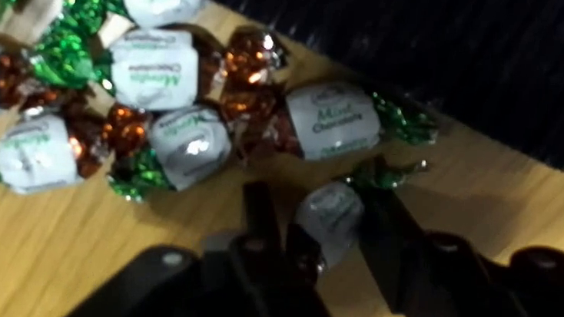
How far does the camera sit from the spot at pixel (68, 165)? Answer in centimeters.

~14.6 cm

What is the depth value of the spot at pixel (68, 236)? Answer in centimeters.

~16.8 cm

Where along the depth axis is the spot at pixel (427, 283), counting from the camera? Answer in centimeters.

~12.0 cm

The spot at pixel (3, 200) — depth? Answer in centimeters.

~16.0 cm

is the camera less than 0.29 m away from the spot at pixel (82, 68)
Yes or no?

Yes

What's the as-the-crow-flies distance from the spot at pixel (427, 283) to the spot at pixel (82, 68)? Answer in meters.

~0.097 m

